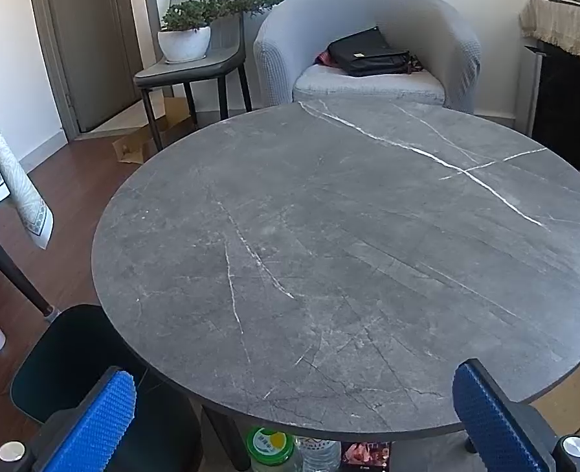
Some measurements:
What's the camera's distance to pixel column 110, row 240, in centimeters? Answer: Somewhere near 31.0 cm.
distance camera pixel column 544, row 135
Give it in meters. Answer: Roughly 1.363 m.
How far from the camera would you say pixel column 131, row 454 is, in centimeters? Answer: 46.4 cm or so.
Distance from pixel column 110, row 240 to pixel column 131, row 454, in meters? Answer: Best guess: 0.345 m.
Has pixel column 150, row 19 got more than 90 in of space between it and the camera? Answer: no
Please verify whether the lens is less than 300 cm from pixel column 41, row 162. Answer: yes
